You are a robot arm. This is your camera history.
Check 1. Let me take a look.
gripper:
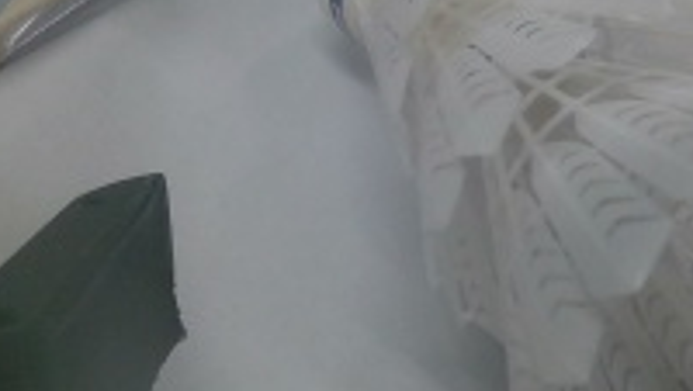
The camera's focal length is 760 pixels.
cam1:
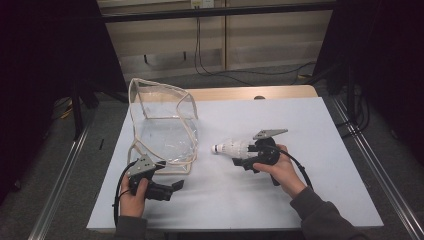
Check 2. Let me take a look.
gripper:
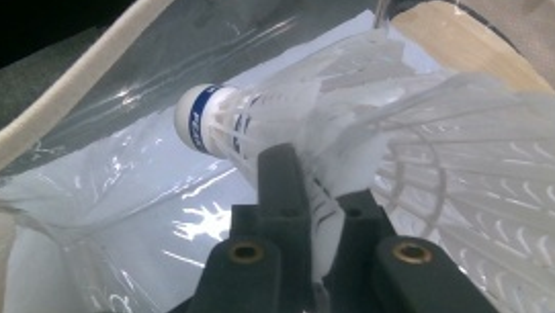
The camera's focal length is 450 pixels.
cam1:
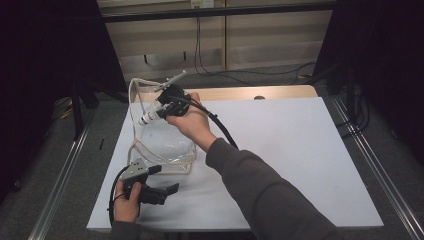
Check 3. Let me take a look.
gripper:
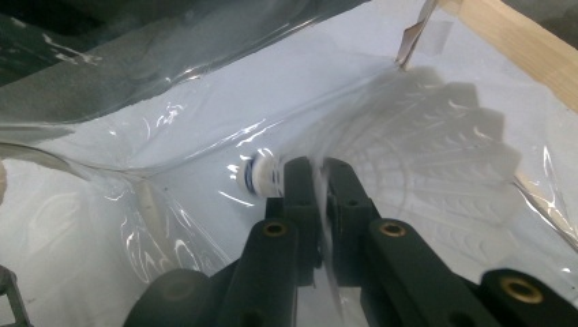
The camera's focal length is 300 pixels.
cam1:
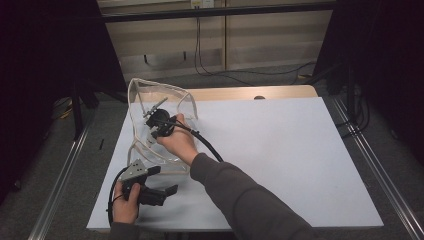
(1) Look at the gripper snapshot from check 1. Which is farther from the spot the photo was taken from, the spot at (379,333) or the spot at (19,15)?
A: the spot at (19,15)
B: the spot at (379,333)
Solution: A: the spot at (19,15)
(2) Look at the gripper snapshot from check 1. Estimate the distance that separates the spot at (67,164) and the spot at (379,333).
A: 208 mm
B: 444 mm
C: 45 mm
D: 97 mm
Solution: D: 97 mm
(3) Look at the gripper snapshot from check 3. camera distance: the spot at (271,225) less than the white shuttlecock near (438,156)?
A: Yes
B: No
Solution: A: Yes
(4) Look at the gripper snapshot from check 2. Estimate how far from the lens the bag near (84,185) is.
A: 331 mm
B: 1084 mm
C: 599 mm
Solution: A: 331 mm
